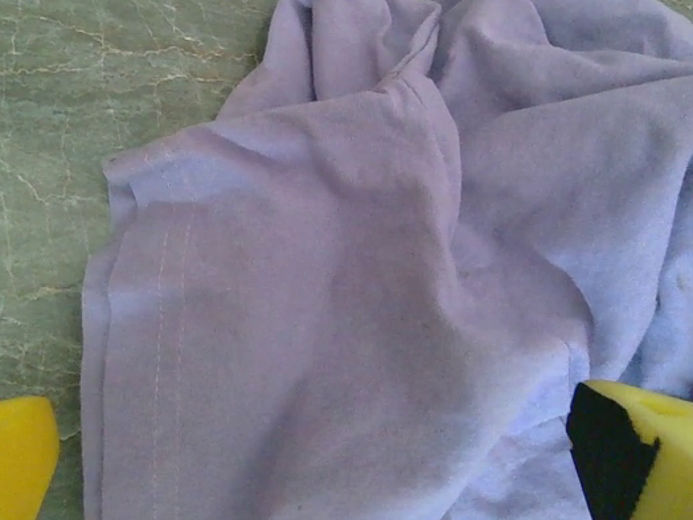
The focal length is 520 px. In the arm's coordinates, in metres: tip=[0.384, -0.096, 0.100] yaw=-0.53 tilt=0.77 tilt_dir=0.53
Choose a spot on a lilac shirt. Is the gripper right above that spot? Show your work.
Lilac shirt: at (389, 269)
Spot straight below the gripper: (208, 374)
Gap right in the image ~ 0.049 m
Gap up in the image ~ 0.032 m
Image right, in the arm's axes = (cos(yaw), sin(yaw)) = (cos(-0.53), sin(-0.53)) = (0.863, -0.506)
Image up, in the arm's axes = (-sin(yaw), cos(yaw)) = (0.506, 0.863)
Move = gap right * image right + gap up * image up = 0.049 * (0.863, -0.506) + 0.032 * (0.506, 0.863) = (0.058, 0.003) m
Goal = tip + move = (0.384, -0.096) + (0.058, 0.003) = (0.442, -0.093) m
Length of the move = sqrt(0.058**2 + 0.003**2) = 0.058 m
Lined up (within 0.02 m)? 0.058 >= 0.02, so no
